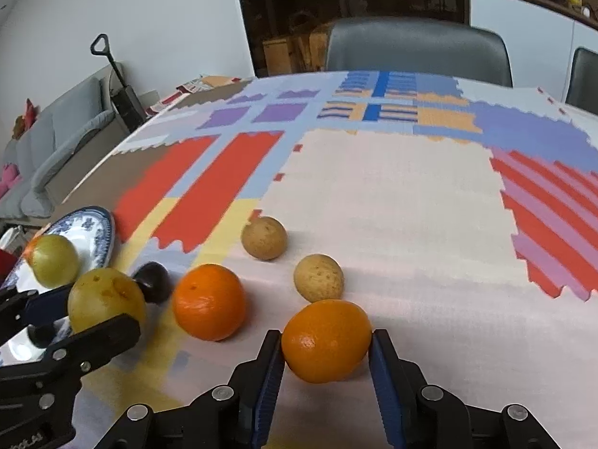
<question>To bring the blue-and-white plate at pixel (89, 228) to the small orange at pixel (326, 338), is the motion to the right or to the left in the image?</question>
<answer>right</answer>
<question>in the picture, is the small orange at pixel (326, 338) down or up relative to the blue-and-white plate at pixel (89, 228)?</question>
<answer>down</answer>
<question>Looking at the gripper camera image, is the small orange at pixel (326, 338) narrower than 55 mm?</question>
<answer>yes</answer>
